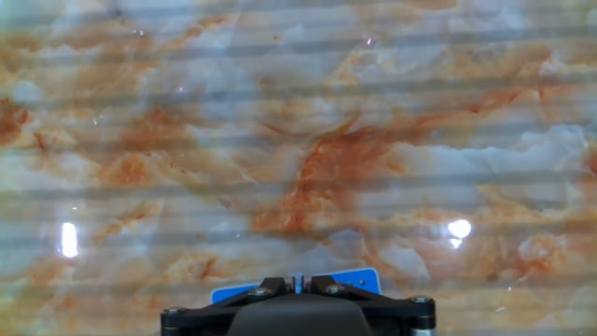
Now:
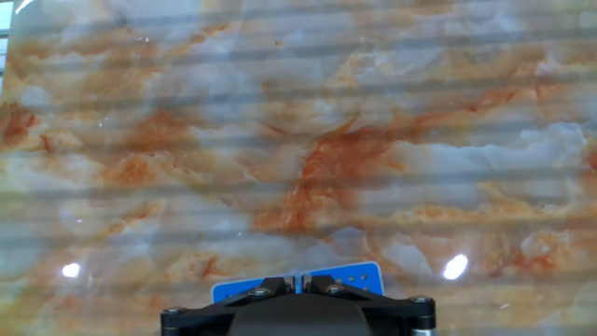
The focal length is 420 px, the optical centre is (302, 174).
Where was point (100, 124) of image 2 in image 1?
[94, 122]
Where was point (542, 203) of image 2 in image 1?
[541, 206]
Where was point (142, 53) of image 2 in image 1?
[136, 47]
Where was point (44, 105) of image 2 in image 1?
[36, 101]
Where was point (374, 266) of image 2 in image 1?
[372, 272]
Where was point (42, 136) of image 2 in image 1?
[36, 134]
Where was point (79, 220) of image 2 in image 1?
[76, 221]
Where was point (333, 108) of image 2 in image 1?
[333, 107]
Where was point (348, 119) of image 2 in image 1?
[348, 118]
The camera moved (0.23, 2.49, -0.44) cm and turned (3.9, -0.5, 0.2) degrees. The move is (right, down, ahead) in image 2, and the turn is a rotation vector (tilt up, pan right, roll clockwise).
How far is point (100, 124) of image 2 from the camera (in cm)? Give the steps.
Same point in image 1: (94, 122)
Lens distortion: small
With the camera's turn undone = (94, 122) rotated by (-3.9, 0.5, -0.2) degrees = (100, 152)
Shift in y = 152 − 124 = 28 px
Pixels from centre = 152 − 174 = -22 px
Depth = (focal length × move down − pixels from centre × move ahead) ÷ shift = (420 × 2.49 − (-22) × (-0.44)) ÷ 28 = (1045.8 − 9.68) ÷ 28 = 1036.12 ÷ 28 = 37.0 cm
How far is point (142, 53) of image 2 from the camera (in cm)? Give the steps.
Same point in image 1: (136, 47)
Lens distortion: small
With the camera's turn undone = (136, 47) rotated by (-3.9, 0.5, -0.2) degrees = (143, 79)
Shift in y = 79 − 53 = 26 px
Pixels from centre = 79 − 174 = -95 px
Depth = (focal length × move down − pixels from centre × move ahead) ÷ shift = (420 × 2.49 − (-95) × (-0.44)) ÷ 26 = (1045.8 − 41.8) ÷ 26 = 1004 ÷ 26 = 38.6 cm
